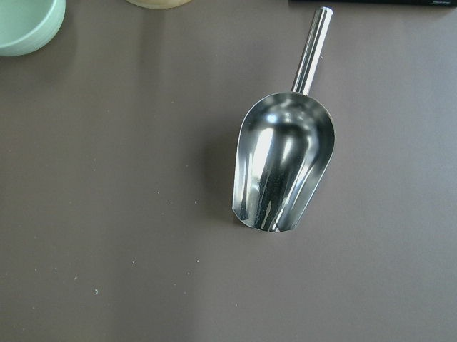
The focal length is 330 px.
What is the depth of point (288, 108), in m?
0.340
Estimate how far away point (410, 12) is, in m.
0.392
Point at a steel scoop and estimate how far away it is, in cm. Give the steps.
Pixel: (286, 139)
Edge pixels: (248, 113), (332, 123)
Size in the image = √((332 − 248)² + (123 − 113)²) = 85 px
Real size ≈ 8.5 cm
Distance from the camera = focal length × real size ÷ size in the image = 330 × 8.5 ÷ 85 = 33.0 cm
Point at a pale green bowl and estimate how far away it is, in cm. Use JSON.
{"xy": [31, 18], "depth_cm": 39.5}
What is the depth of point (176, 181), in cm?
36.9
